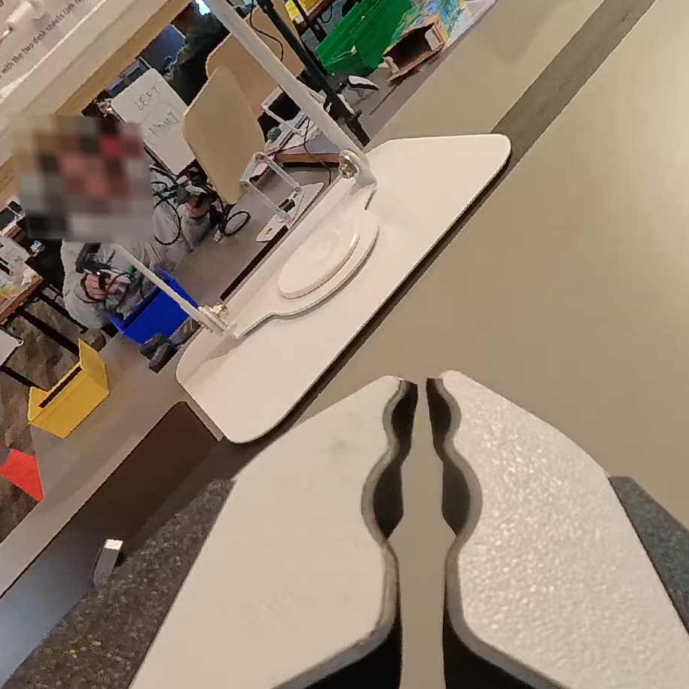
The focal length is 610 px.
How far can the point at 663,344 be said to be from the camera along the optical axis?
0.187 meters

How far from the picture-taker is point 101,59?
0.349 meters

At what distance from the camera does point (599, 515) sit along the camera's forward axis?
81mm

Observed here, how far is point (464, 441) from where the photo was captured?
10.1 centimetres

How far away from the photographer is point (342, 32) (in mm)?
2223

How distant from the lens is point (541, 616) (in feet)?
0.217

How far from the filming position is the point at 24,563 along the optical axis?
1.298 ft
